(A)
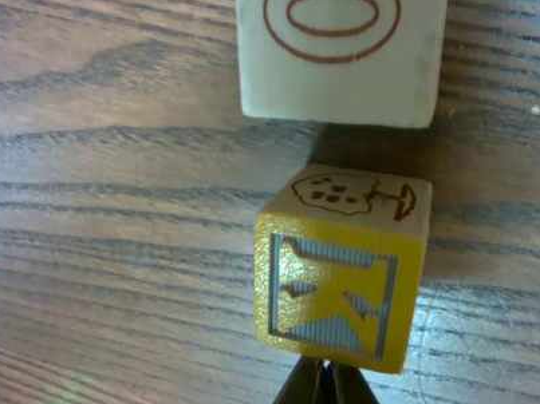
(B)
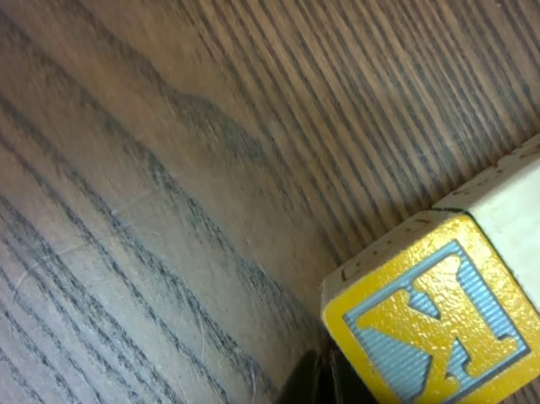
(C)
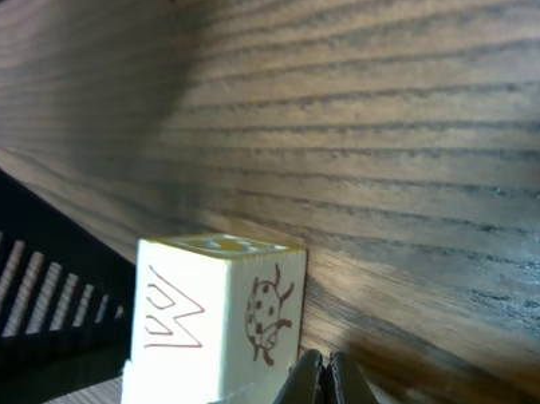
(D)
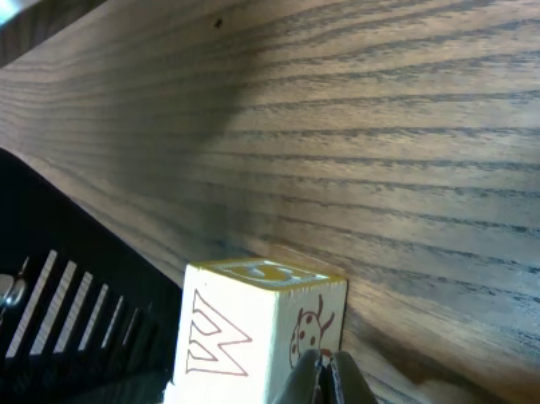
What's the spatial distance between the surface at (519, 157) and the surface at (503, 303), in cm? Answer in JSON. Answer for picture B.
{"estimate_cm": 3.1}
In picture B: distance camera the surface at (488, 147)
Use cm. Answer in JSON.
{"estimate_cm": 9.5}
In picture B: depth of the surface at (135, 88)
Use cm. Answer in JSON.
{"estimate_cm": 10.7}
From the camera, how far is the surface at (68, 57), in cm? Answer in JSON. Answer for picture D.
{"estimate_cm": 22.8}
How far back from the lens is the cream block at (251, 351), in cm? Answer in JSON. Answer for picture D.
{"estimate_cm": 9.0}
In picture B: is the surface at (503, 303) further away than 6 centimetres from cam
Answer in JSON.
{"estimate": true}
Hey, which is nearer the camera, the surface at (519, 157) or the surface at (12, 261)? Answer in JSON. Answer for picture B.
{"estimate": "surface at (519, 157)"}
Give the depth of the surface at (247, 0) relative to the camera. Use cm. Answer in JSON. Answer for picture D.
{"estimate_cm": 14.2}
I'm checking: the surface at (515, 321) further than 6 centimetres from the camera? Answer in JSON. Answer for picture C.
{"estimate": true}
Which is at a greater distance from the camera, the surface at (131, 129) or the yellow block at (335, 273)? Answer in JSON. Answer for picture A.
{"estimate": "surface at (131, 129)"}
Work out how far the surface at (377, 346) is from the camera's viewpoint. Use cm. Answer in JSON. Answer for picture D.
{"estimate_cm": 10.3}
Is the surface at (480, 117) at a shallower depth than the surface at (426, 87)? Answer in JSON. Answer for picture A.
{"estimate": false}
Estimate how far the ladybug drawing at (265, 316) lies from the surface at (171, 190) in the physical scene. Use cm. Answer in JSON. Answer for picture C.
{"estimate_cm": 6.5}
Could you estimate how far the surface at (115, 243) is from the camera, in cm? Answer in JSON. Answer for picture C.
{"estimate_cm": 16.8}
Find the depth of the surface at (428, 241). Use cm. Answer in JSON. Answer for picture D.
{"estimate_cm": 9.6}
